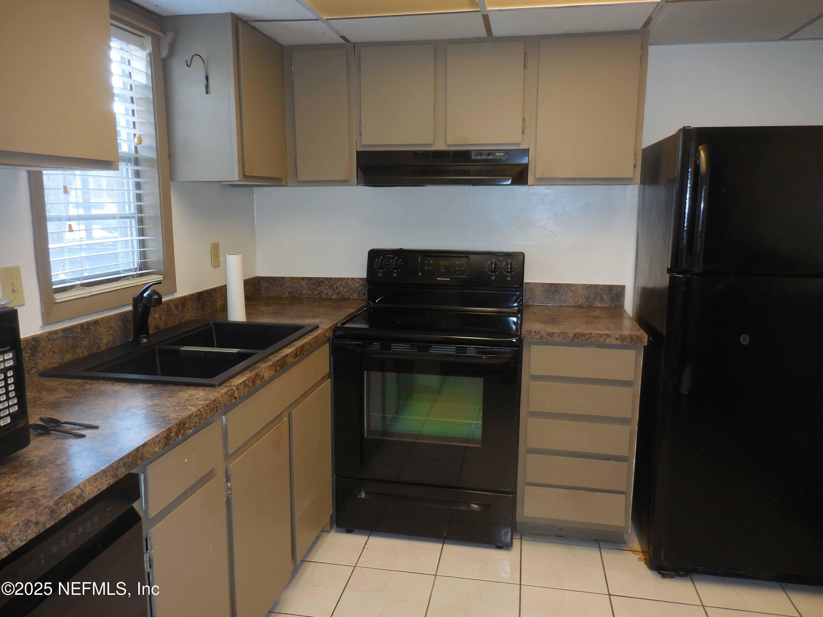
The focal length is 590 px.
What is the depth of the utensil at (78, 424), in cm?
129.8
